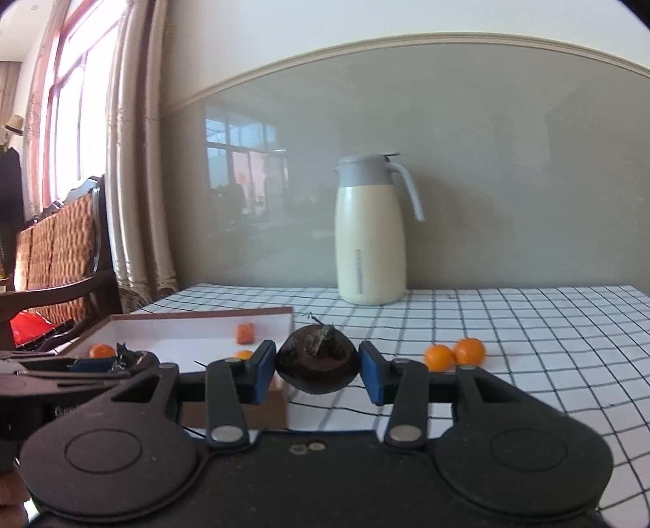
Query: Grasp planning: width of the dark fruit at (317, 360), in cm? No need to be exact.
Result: roughly 3 cm
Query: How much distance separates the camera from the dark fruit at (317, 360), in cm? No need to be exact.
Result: roughly 12 cm
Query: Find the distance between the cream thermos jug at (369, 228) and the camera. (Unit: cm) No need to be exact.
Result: roughly 51 cm
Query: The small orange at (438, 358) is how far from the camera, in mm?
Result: roughly 307 mm
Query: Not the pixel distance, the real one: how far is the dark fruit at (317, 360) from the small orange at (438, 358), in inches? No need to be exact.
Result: roughly 9 in
